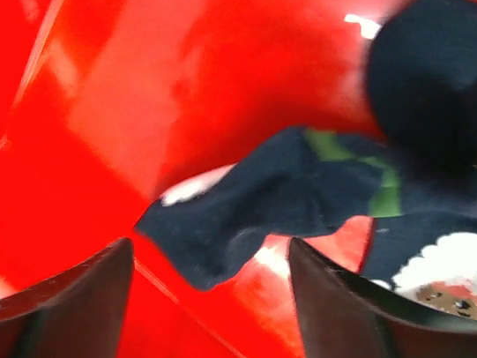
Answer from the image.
left/right shift for the navy sock seen at <227, 215> = right: 0.9 cm
depth reading for the navy sock seen at <227, 215> = 19.6 cm
